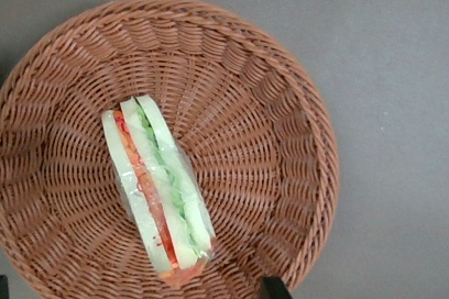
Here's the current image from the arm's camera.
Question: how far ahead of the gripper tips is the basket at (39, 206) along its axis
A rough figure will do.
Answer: approx. 230 mm

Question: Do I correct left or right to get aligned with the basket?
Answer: left

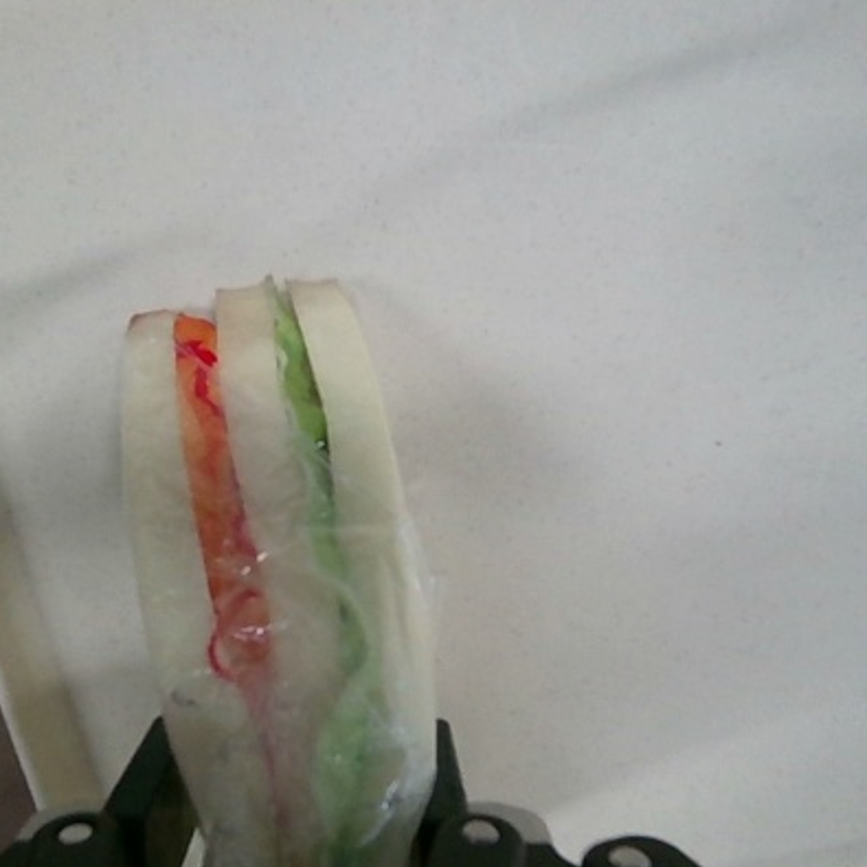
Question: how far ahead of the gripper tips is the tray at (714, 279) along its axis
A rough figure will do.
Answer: approx. 38 mm

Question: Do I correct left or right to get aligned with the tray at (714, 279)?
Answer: right

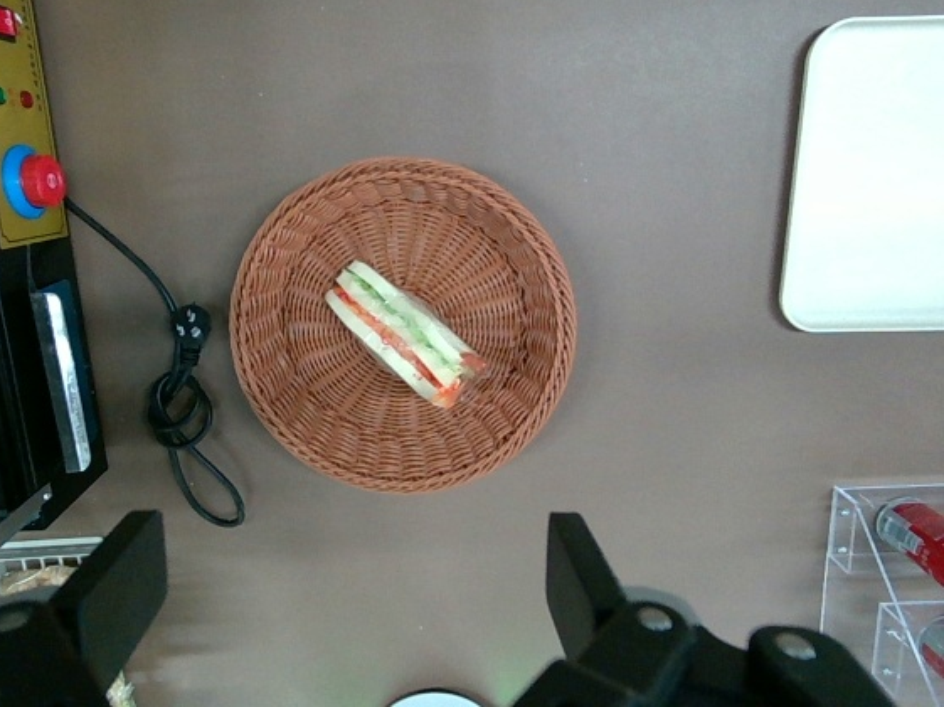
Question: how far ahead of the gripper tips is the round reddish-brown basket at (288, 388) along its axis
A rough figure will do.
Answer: approx. 426 mm

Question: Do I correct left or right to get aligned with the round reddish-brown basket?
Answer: left

